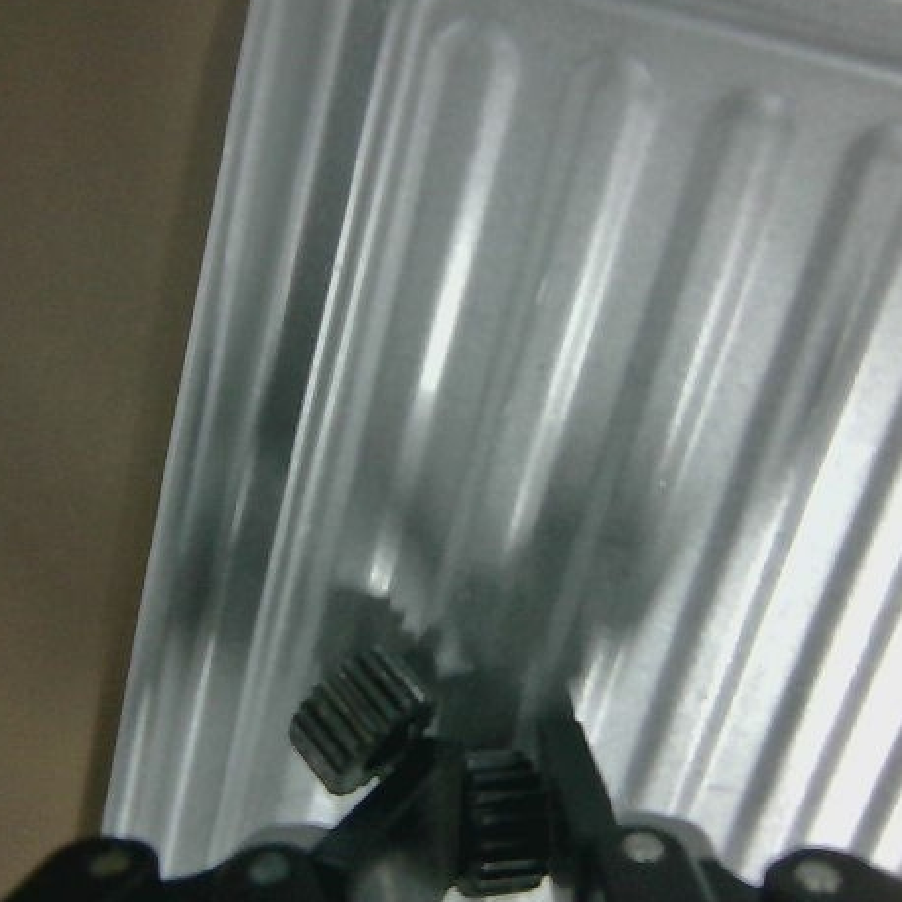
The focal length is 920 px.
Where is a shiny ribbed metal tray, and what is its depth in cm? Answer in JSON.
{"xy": [617, 379], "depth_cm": 13.8}
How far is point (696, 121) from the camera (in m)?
0.128
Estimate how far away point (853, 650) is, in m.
0.144
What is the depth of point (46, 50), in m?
0.135
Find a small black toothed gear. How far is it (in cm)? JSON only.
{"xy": [359, 721], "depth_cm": 13.9}
